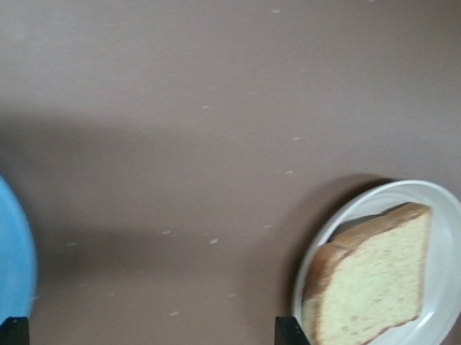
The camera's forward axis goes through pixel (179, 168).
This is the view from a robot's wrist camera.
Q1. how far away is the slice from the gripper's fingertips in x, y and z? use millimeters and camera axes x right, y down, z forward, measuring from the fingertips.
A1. [159, 24, 167]

